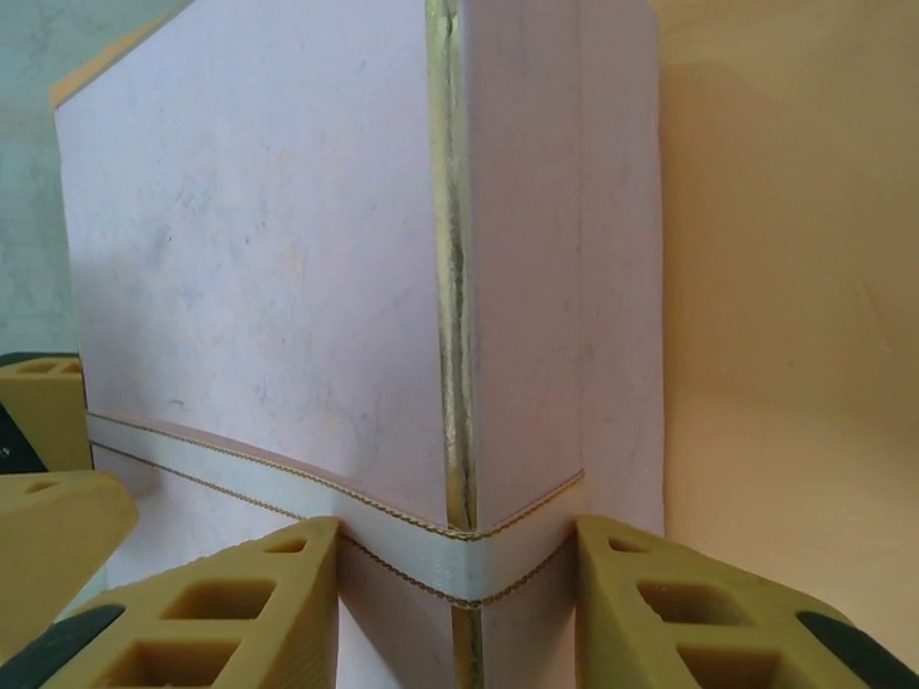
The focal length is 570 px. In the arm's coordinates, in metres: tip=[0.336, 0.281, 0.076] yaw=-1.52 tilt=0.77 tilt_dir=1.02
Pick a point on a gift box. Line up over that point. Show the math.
Gift box: at (365, 223)
Spot straight below the gripper: (460, 544)
Offset right in the picture ~ -0.006 m
Offset up in the picture ~ 0.052 m
Picture right, in the arm's axes = (cos(yaw), sin(yaw)) = (cos(-1.52), sin(-1.52)) = (0.051, -0.999)
Picture up, in the arm's axes = (-sin(yaw), cos(yaw)) = (0.999, 0.051)
Move = offset right * picture right + offset up * picture up = -0.006 * (0.051, -0.999) + 0.052 * (0.999, 0.051) = (0.052, 0.009) m
Target = tip + move = (0.336, 0.281) + (0.052, 0.009) = (0.388, 0.290) m
Distance to move = sqrt(0.052**2 + 0.009**2) = 0.053 m
Lined up before the move (within 0.02 m)? 0.053 >= 0.02, so no
